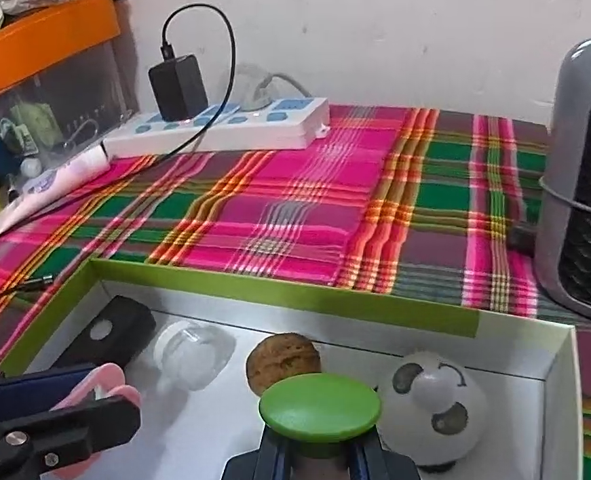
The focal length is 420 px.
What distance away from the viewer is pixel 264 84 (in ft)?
1.343

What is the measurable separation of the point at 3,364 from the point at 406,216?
0.803ft

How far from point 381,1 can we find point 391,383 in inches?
17.10

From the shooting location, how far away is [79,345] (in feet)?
0.588

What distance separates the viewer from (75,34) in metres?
0.446

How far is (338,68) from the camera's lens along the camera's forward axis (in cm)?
48.6

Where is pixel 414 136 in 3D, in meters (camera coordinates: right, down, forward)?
(0.105, -0.096, 0.360)

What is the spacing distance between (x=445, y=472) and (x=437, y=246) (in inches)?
5.25

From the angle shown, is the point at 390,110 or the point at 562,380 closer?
the point at 562,380

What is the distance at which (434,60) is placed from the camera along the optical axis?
43.5 centimetres

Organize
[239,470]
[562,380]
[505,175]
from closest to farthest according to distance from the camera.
[239,470]
[562,380]
[505,175]

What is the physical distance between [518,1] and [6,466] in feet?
1.732

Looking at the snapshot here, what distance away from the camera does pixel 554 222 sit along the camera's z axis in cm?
15.7

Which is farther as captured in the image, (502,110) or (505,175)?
(502,110)

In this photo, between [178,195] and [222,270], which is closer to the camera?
[222,270]

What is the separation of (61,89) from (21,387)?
19.33 inches

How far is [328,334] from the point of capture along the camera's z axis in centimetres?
17.6

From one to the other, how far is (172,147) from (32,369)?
286 millimetres

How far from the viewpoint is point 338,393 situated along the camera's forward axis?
0.351 ft

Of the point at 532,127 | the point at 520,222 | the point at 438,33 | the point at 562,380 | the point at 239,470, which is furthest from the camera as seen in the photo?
the point at 438,33

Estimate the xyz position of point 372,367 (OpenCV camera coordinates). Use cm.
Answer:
(3.3, 5.3, 16.8)

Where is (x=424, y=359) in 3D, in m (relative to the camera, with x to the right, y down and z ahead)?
(0.047, 0.043, 0.143)

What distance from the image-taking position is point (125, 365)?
188mm
